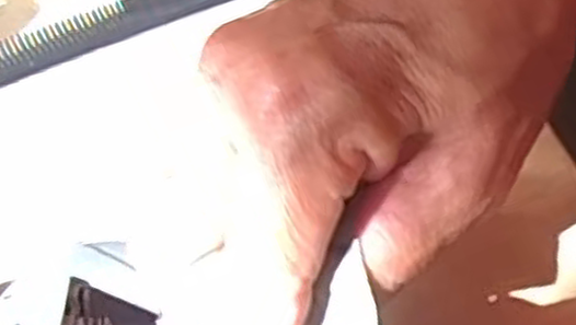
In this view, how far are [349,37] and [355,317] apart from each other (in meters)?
0.064

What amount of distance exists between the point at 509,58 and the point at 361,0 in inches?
1.36

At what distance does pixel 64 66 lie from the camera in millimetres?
340

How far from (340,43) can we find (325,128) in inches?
0.73

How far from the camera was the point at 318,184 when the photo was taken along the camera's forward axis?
6.85 inches

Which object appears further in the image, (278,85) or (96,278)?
(96,278)

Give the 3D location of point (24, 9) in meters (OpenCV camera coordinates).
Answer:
(-0.114, -0.066, 0.363)

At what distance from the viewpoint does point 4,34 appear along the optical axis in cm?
35.8

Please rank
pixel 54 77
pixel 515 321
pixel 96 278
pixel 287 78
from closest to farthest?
pixel 287 78 < pixel 96 278 < pixel 515 321 < pixel 54 77

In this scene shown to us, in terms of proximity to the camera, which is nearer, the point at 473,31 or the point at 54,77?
the point at 473,31

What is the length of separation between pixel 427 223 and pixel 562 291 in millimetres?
105

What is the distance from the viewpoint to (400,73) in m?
0.176

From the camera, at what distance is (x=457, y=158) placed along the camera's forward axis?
18.7 centimetres

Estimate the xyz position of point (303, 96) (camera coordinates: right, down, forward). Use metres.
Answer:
(0.003, -0.013, 0.169)

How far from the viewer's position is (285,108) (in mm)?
169

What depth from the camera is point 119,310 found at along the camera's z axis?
23.0 centimetres

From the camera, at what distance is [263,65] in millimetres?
173

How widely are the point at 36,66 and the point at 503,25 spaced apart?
8.49 inches

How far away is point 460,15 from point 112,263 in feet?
0.373

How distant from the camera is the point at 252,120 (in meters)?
0.174

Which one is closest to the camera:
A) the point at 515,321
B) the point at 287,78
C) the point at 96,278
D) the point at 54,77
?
the point at 287,78

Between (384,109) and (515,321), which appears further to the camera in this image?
(515,321)

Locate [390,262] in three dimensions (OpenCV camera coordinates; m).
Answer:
(0.023, 0.023, 0.194)
